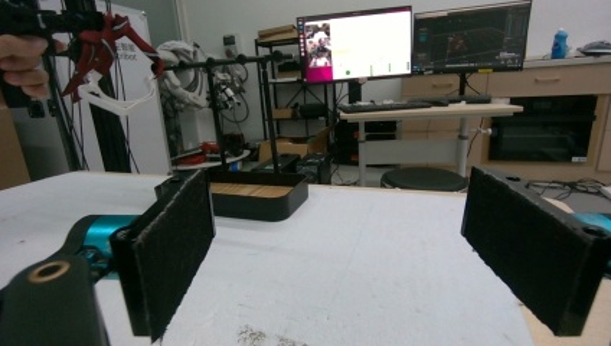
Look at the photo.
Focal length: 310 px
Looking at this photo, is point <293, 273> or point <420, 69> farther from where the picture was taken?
Point <420, 69>.
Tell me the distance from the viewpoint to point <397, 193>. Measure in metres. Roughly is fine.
0.4 m.
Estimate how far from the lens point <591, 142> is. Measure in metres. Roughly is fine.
2.1 m.
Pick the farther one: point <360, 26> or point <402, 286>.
Point <360, 26>.
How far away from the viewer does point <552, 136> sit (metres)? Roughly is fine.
2.2 m.
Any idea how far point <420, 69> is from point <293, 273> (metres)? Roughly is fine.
1.8 m.
